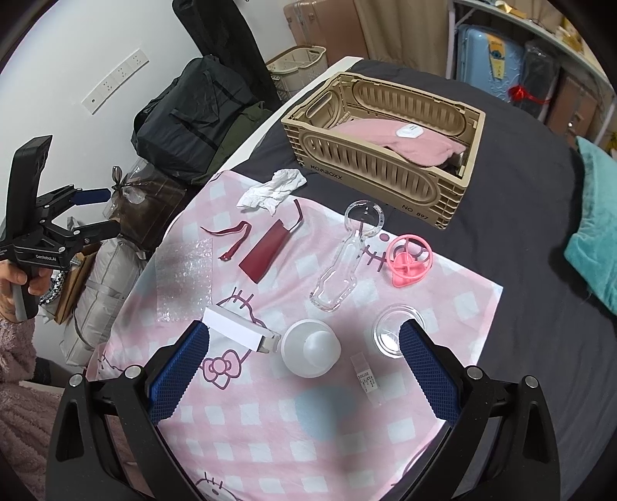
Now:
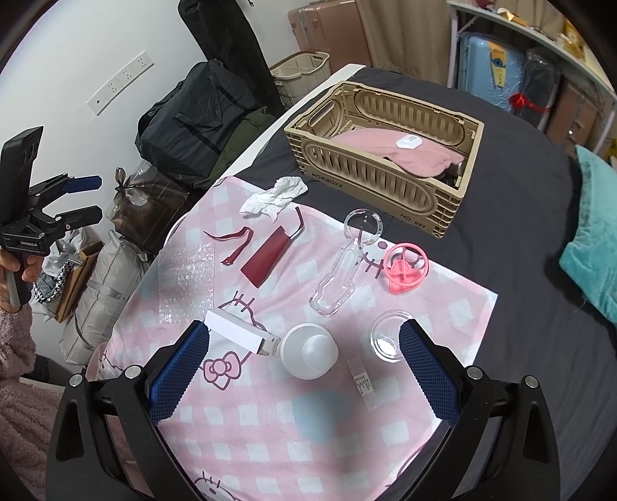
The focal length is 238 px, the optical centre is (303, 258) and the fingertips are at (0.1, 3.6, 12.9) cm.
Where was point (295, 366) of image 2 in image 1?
[297, 364]
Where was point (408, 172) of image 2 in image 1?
[410, 161]
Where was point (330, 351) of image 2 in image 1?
[333, 348]
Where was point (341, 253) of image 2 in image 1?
[342, 246]
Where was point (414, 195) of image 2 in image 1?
[416, 185]
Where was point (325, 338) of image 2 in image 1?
[327, 334]
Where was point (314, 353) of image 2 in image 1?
[316, 350]
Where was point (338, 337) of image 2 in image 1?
[340, 333]
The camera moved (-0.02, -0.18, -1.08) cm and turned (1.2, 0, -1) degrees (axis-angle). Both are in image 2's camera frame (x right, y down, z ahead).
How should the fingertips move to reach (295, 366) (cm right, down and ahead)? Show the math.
Match in image 1: (297, 364)
Lens distortion: small
Without the rotation = (297, 364) rotated by (-1.2, 0, 1) degrees = (295, 370)
Disparity in y = 370 − 366 = 4 px, too small to triangulate
Estimated depth ≈ 26.9 cm
Right of the camera ≈ -1.0 cm
Down from the camera ≈ 13.2 cm
Offset = (right, down, depth) − fingertips = (-1.0, 13.2, 26.9) − (0.1, 3.6, 12.9) = (-1.1, 9.6, 14.0) cm
Is that point where the fingertips would close? no
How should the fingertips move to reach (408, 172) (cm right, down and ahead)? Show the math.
Match in image 1: (410, 161)
Lens distortion: too large to triangulate
Estimated depth ≈ 26.6 cm
Right of the camera ≈ 13.3 cm
Down from the camera ≈ -10.8 cm
Offset = (right, down, depth) − fingertips = (13.3, -10.8, 26.6) − (0.1, 3.6, 12.9) = (13.2, -14.4, 13.7) cm
Is that point where the fingertips would close? no
